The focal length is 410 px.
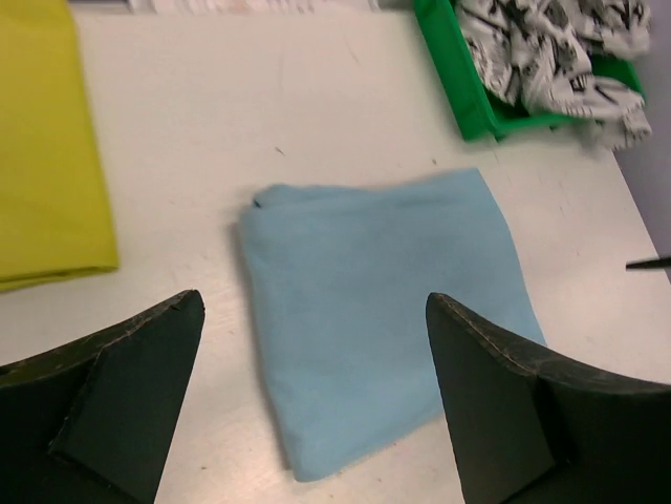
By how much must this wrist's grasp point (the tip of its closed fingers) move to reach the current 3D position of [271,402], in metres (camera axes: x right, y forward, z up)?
(-0.047, 0.230, -0.118)

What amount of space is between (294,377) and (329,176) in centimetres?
22.0

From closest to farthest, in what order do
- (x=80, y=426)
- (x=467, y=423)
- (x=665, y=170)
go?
(x=80, y=426)
(x=467, y=423)
(x=665, y=170)

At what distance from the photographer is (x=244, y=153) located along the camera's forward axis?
42.6 cm

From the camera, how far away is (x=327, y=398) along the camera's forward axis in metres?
0.372

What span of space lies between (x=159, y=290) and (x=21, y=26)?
252 millimetres

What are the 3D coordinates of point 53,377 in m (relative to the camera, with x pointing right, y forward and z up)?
(-0.049, 0.073, -0.022)

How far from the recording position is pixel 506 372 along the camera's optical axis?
0.082 metres

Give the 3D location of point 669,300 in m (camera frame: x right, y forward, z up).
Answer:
(0.556, 0.662, -0.073)

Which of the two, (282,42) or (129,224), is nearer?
(129,224)

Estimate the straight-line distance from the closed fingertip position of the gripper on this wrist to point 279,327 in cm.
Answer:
22.2

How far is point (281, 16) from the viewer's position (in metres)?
0.484

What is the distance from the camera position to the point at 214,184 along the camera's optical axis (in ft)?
1.329

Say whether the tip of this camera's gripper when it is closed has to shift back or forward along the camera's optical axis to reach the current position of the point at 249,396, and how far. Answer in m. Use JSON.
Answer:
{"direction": "forward", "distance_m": 0.223}

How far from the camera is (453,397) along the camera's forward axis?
11.7 centimetres

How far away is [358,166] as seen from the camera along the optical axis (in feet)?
1.569

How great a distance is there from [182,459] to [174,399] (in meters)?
0.260

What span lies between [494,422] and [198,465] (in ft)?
1.068

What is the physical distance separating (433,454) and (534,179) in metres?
0.408

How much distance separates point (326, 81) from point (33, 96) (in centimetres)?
29.6

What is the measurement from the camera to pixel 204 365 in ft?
1.195

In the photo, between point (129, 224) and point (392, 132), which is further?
point (392, 132)

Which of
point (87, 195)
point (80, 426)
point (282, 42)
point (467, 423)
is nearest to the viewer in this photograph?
point (80, 426)

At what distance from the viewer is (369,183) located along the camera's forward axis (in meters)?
0.479

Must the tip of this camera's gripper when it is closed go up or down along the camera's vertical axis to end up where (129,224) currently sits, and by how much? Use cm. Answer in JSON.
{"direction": "up", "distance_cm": 4.5}

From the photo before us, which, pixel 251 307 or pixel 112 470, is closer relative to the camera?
pixel 112 470

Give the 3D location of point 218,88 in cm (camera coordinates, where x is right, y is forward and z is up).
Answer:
(-11.5, 43.0, 17.6)
